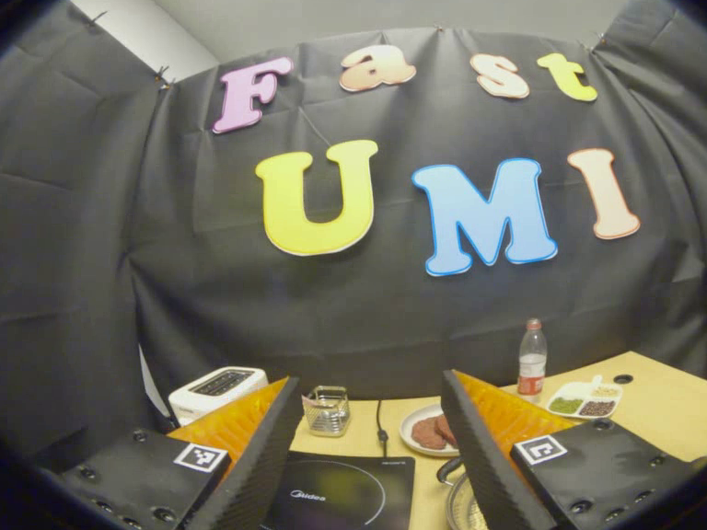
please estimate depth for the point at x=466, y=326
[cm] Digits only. 71.1
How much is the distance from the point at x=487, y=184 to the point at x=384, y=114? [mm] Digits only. 394
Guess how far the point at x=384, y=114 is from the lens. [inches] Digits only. 31.0
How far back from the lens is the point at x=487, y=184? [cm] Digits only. 70.7
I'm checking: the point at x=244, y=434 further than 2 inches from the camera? Yes.
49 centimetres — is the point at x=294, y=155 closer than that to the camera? No.
